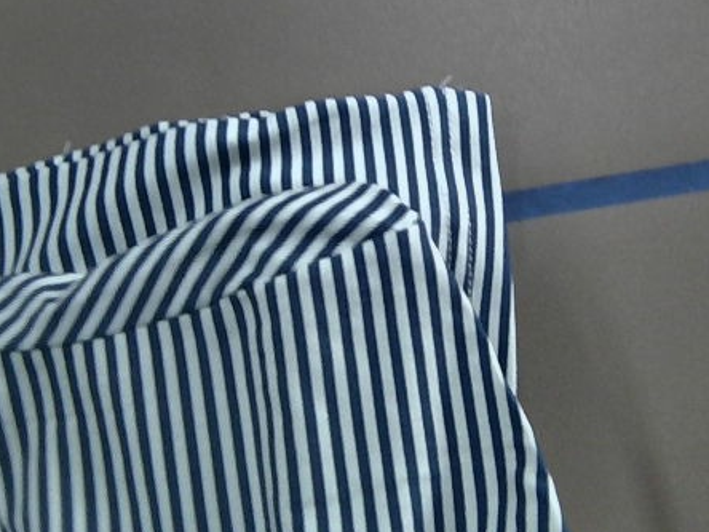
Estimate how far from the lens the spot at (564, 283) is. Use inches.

It's about 9.0 in away.

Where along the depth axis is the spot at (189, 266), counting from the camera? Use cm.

Depth: 22.2 cm.

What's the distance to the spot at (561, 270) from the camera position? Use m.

Roughly 0.228 m from the viewpoint.

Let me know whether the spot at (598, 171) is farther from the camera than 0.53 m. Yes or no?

no

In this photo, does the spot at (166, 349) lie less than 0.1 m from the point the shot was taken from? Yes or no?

no

